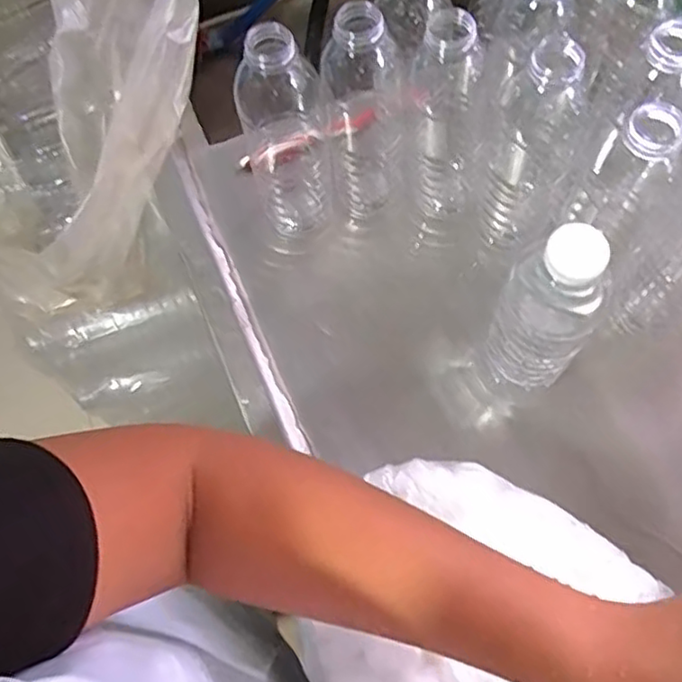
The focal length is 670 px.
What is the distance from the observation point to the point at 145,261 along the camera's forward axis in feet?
2.010

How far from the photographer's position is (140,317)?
71.8 cm

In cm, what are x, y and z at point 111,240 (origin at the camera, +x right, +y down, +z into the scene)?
(-20.1, -8.9, 59.1)

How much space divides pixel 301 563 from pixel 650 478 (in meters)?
0.320

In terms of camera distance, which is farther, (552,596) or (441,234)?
(441,234)

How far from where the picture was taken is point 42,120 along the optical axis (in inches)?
39.48

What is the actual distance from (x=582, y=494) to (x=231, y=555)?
30.8 cm

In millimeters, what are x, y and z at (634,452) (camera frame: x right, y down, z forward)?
(224, 85, 515)

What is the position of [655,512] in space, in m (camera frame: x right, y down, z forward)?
(0.236, 0.128, 0.510)

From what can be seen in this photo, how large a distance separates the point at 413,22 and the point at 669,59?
0.548ft

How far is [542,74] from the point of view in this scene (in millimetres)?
392

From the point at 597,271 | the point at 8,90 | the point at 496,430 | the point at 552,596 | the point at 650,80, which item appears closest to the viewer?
the point at 552,596

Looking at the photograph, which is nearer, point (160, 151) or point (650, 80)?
point (650, 80)

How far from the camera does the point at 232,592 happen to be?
0.333m

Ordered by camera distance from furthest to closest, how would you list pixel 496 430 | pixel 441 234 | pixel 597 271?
1. pixel 441 234
2. pixel 496 430
3. pixel 597 271

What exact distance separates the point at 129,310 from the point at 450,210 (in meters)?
0.352

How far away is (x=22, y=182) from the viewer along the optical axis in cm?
89.7

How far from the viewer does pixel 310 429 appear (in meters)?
0.549

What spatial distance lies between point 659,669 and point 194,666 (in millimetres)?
198

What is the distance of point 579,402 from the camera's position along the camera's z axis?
1.705ft

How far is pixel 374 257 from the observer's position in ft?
1.960

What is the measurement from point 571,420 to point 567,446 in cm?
2.0

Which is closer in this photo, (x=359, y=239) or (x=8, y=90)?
(x=359, y=239)
